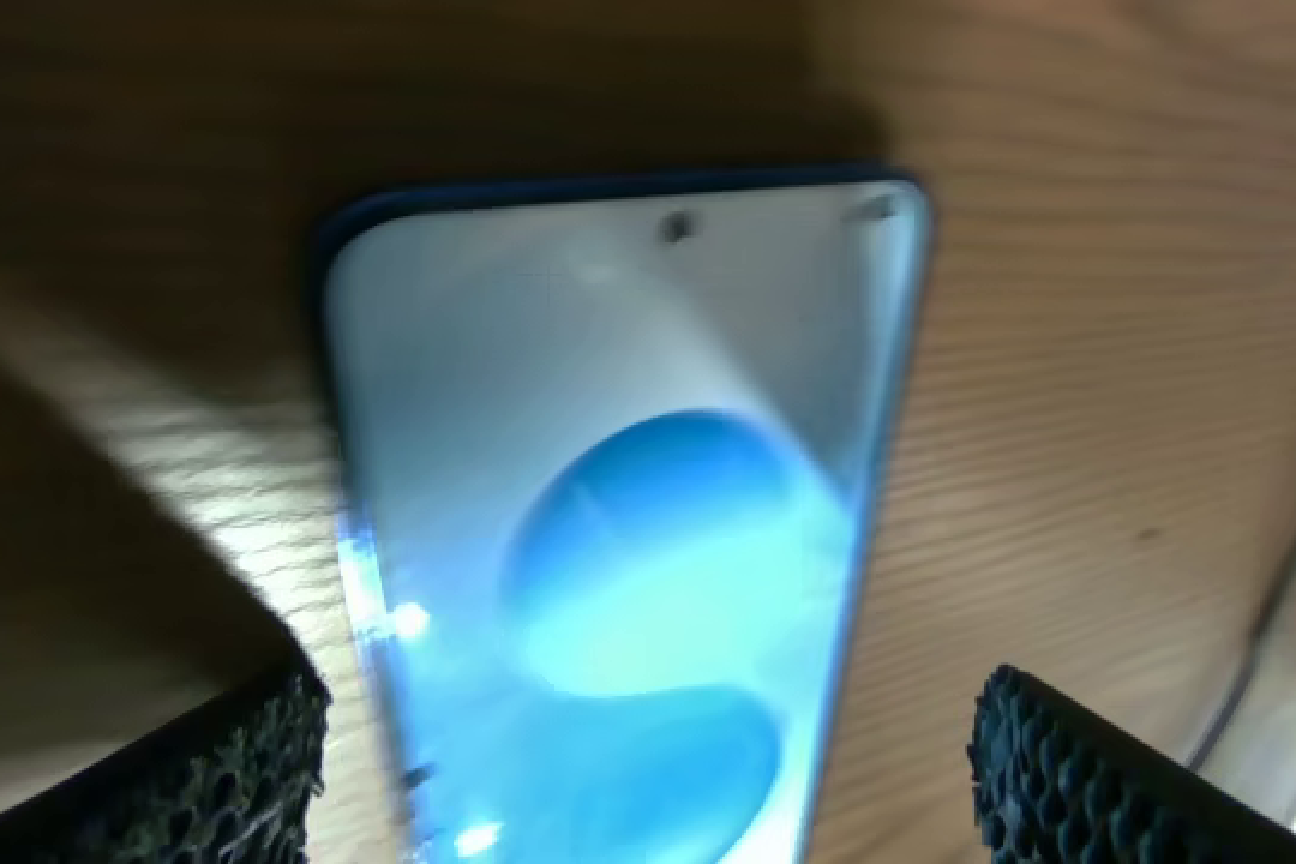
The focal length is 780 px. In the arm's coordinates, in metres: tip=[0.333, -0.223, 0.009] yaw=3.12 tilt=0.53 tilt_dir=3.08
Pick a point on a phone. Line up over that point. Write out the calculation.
Phone: pixel (615, 344)
Going straight down, the gripper lands at: (592, 640)
Offset right in the image ≈ 0.005 m
Offset up in the image ≈ 0.041 m
Image right, in the arm's axes = (cos(yaw), sin(yaw)) = (cos(3.12), sin(3.12)) = (-1.000, 0.022)
Image up, in the arm's axes = (-sin(yaw), cos(yaw)) = (-0.022, -1.000)
Move = offset right × image right + offset up × image up = 0.005 × (-1.000, 0.022) + 0.041 × (-0.022, -1.000) = (-0.006, -0.041) m
Target = tip + move = (0.333, -0.223) + (-0.006, -0.041) = (0.327, -0.264) m
Length of the move = √((-0.006)² + (-0.041)²) = 0.041 m
Already lined up (within 0.02 m)? 0.041 ≥ 0.02, so no
